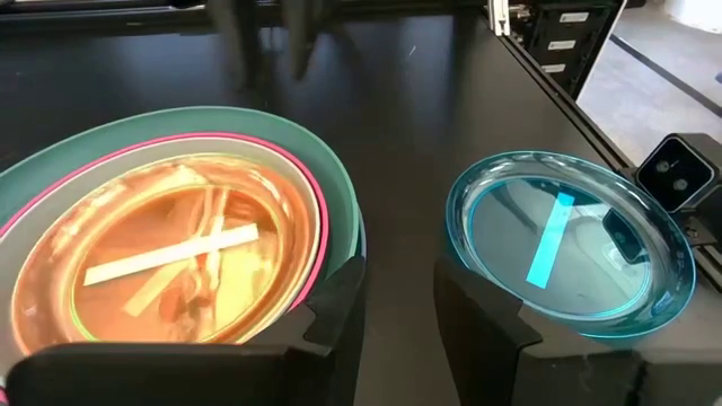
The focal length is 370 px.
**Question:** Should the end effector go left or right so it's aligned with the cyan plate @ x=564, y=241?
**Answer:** right

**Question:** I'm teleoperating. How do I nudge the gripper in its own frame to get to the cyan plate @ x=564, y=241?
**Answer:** 0.133 m to the right; 0.057 m down; 0.141 m forward

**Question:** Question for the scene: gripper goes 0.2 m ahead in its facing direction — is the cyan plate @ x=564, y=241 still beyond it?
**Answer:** no

